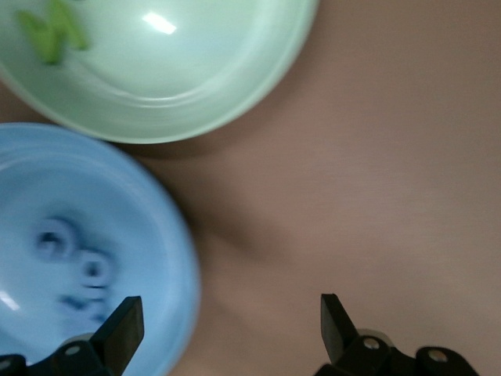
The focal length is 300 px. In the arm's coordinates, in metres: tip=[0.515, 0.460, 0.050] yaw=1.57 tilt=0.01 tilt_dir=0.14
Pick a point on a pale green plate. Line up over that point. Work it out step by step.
Pale green plate: at (169, 70)
Spot straight below the gripper: (236, 264)
Gap right in the image ≈ -0.040 m
Gap up in the image ≈ 0.131 m
Image right, in the arm's axes = (cos(yaw), sin(yaw)) = (cos(1.57), sin(1.57)) = (0.001, 1.000)
Image up, in the arm's axes = (-sin(yaw), cos(yaw)) = (-1.000, 0.001)
Move = gap right × image right + gap up × image up = -0.040 × (0.001, 1.000) + 0.131 × (-1.000, 0.001) = (-0.131, -0.040) m
Target = tip + move = (0.515, 0.460) + (-0.131, -0.040) = (0.384, 0.420) m
Distance to move = √((-0.131)² + (-0.040)²) = 0.137 m
Lined up to begin with (within 0.02 m)? 0.137 ≥ 0.02, so no
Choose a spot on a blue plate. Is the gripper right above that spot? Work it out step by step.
Blue plate: at (66, 182)
Spot straight below the gripper: (236, 264)
Gap right in the image ≈ -0.109 m
Gap up in the image ≈ 0.061 m
Image right, in the arm's axes = (cos(yaw), sin(yaw)) = (cos(1.57), sin(1.57)) = (0.001, 1.000)
Image up, in the arm's axes = (-sin(yaw), cos(yaw)) = (-1.000, 0.001)
Move = gap right × image right + gap up × image up = -0.109 × (0.001, 1.000) + 0.061 × (-1.000, 0.001) = (-0.061, -0.109) m
Target = tip + move = (0.515, 0.460) + (-0.061, -0.109) = (0.454, 0.351) m
Distance to move = √((-0.061)² + (-0.109)²) = 0.125 m
Lined up (within 0.02 m)? 0.125 ≥ 0.02, so no
